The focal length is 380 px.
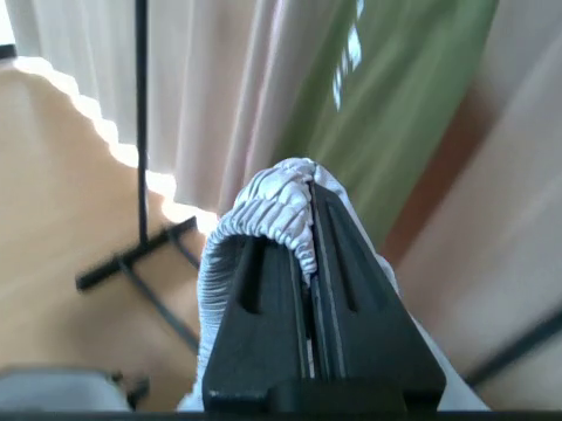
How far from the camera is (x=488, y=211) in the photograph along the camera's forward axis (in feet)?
1.836

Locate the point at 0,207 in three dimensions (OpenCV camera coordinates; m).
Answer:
(-0.791, -0.008, 1.033)

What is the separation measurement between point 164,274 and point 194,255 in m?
0.099

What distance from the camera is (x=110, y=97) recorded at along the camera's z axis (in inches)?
43.76

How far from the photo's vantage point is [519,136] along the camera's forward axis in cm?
49.0

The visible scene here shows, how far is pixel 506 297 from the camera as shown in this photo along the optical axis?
0.593m

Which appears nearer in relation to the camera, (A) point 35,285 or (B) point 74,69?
(A) point 35,285

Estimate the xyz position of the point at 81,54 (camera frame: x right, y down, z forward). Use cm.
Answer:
(-59.3, -46.4, 109.7)

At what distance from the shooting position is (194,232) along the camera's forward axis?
1099 millimetres

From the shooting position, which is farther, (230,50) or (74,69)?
(74,69)

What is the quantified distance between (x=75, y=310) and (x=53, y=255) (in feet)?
0.577

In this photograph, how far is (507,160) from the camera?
0.512 meters

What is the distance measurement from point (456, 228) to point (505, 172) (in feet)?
0.387

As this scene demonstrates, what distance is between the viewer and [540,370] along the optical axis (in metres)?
0.603

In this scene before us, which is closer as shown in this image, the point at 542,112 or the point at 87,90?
the point at 542,112

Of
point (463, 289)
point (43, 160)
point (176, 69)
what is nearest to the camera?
point (463, 289)

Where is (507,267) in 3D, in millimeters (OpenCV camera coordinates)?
(340, 86, 574)

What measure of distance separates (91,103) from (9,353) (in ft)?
2.538

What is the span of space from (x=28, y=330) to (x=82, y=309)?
118 millimetres

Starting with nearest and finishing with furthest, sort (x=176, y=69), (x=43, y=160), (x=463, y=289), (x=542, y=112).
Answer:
(x=542, y=112)
(x=463, y=289)
(x=176, y=69)
(x=43, y=160)

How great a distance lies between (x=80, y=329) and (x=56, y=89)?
98.5 centimetres

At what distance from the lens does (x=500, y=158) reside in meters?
0.517

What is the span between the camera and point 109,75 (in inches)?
41.70
